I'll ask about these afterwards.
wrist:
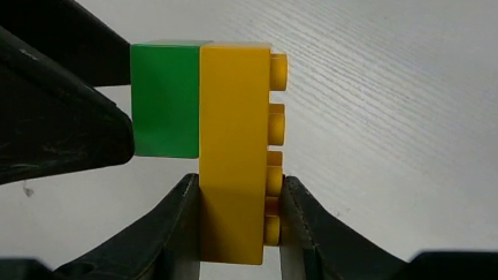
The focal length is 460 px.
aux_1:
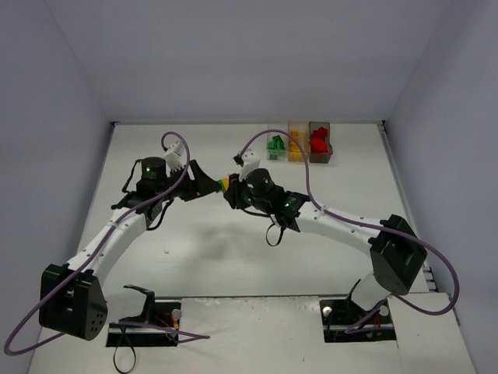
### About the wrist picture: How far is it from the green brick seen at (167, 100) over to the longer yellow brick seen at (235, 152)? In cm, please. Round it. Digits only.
2

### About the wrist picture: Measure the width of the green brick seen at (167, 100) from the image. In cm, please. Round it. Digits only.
2

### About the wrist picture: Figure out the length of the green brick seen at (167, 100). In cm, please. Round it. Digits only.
3

